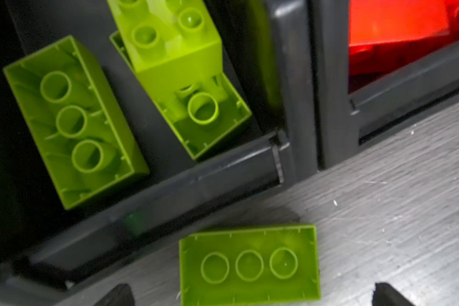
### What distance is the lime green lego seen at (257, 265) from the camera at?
11.6 centimeters

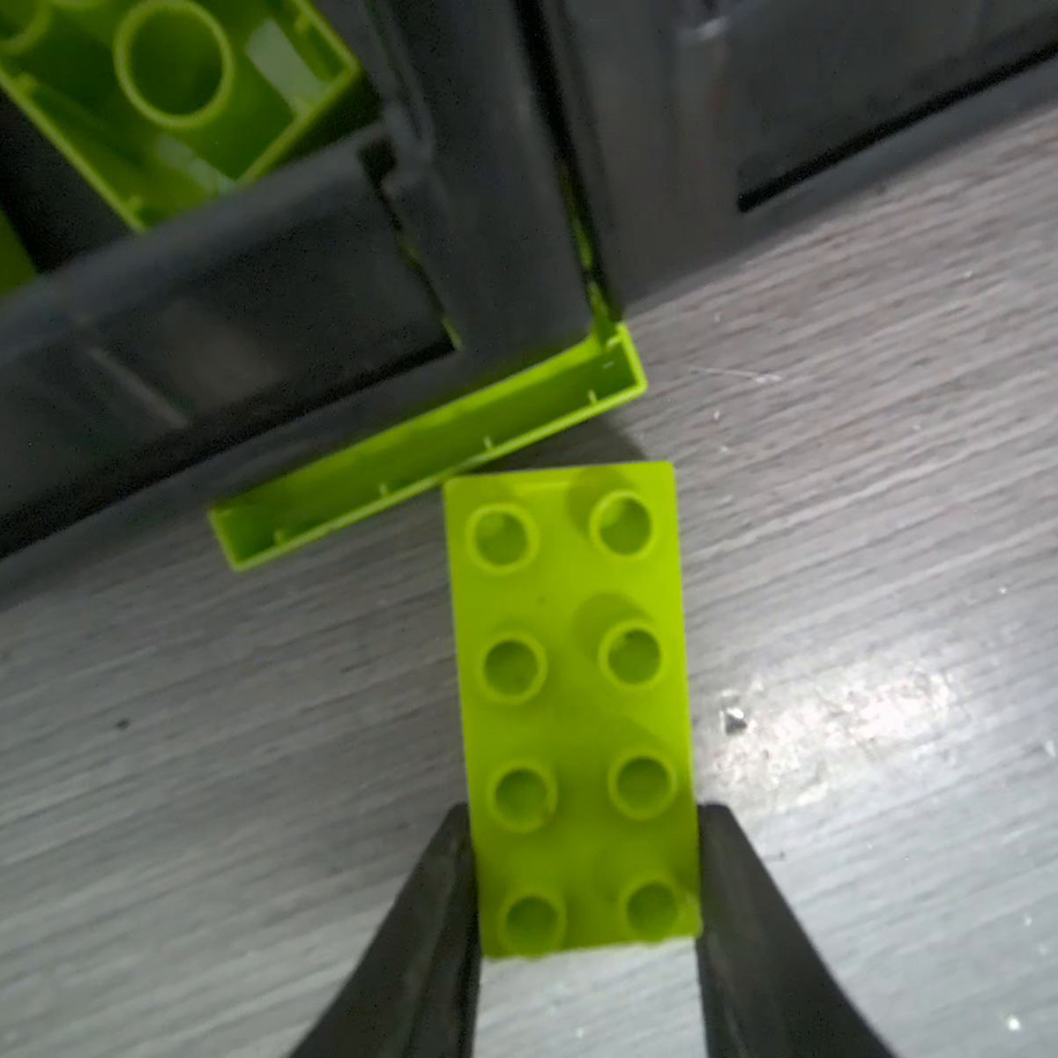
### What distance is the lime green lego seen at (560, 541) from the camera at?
8.0 centimeters

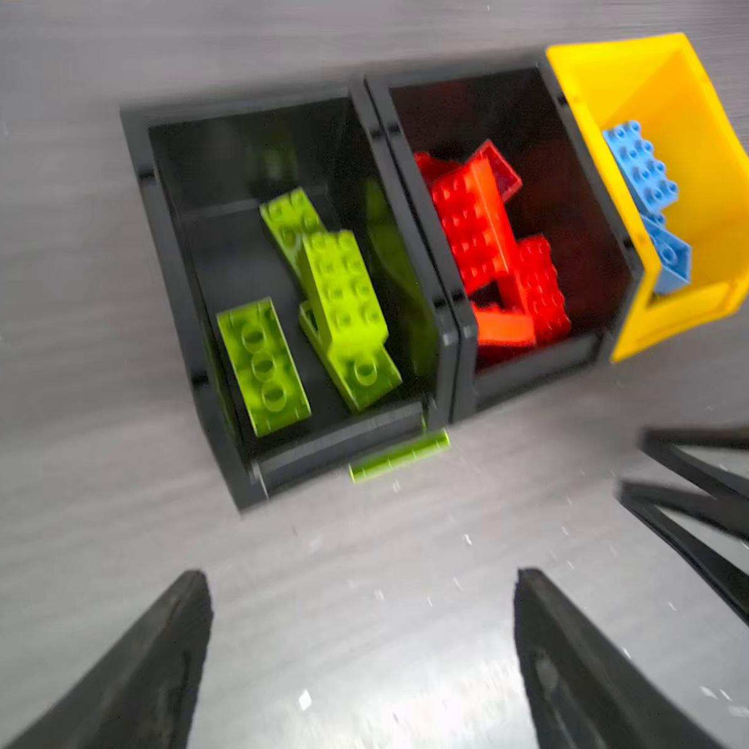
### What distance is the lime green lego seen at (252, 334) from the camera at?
23.6 centimeters

